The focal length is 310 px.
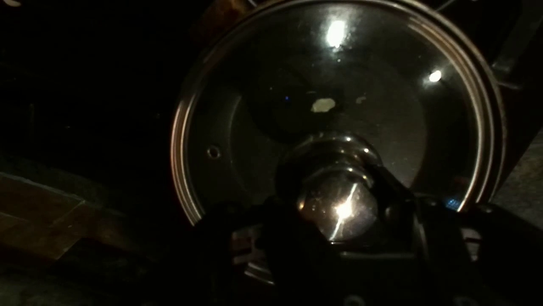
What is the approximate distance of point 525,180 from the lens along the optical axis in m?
0.286

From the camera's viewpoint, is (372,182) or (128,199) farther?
(128,199)

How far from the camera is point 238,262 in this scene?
119 millimetres

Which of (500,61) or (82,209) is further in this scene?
(82,209)

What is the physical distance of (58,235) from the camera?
0.957 ft

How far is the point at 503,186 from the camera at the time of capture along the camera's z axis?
29.0 centimetres

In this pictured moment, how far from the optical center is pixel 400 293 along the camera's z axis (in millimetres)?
81

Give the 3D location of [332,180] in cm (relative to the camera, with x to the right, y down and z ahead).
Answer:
(2.9, 1.3, 14.9)

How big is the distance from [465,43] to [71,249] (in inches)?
13.22

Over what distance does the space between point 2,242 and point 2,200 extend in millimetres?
61

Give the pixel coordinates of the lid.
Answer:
[382, 106]

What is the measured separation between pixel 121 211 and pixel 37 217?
7.3cm

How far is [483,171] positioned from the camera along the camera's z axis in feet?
0.584

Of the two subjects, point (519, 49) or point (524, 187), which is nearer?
point (519, 49)

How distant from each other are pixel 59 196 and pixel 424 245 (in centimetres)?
36.4

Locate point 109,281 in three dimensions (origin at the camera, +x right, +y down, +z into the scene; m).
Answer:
(-0.128, 0.099, 0.244)

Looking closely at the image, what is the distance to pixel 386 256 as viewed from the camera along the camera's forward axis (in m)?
0.096

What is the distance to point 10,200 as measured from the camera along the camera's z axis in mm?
311
